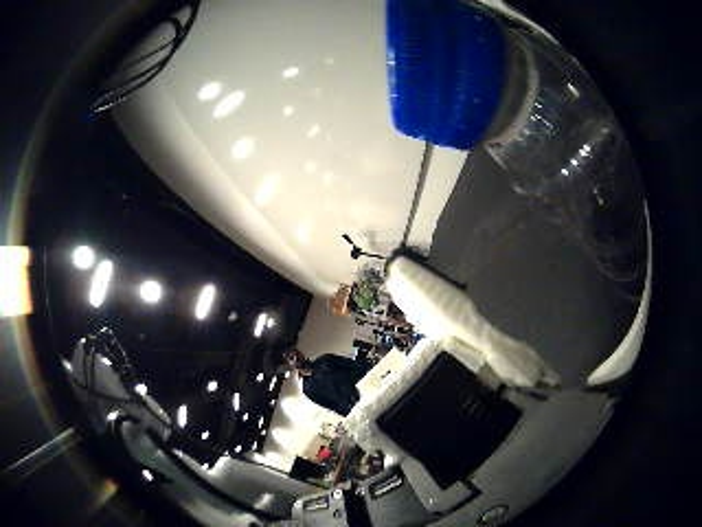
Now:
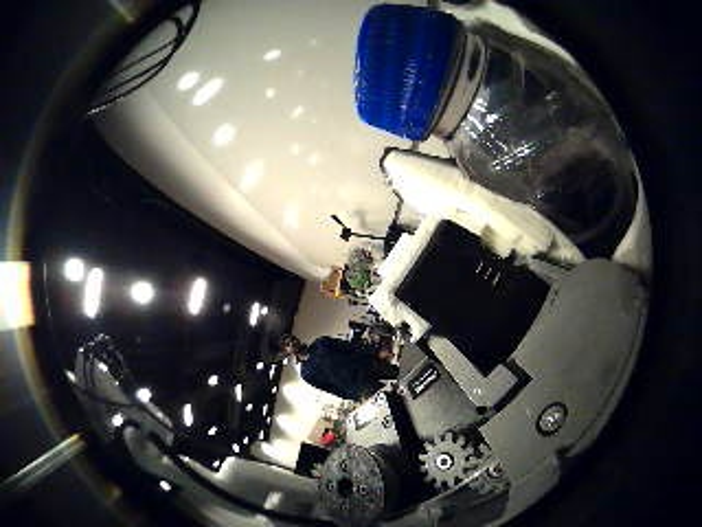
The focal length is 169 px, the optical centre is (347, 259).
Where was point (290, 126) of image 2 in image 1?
[309, 147]
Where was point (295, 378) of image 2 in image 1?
[295, 392]
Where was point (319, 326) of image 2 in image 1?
[324, 342]
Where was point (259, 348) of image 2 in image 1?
[262, 359]
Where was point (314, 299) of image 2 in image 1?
[321, 316]
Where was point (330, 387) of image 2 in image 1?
[330, 404]
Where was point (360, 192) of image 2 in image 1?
[372, 211]
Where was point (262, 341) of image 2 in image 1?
[264, 353]
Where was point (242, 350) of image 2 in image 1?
[244, 359]
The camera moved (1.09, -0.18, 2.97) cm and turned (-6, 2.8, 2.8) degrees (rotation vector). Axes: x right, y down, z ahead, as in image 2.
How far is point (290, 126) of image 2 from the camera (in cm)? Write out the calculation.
In image 1: (309, 147)
Lens distortion: too large to triangulate
Depth by eye: about 59.4 cm
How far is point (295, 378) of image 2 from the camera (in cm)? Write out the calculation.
In image 1: (295, 392)
Lens distortion: too large to triangulate
Depth by eye: about 557.0 cm
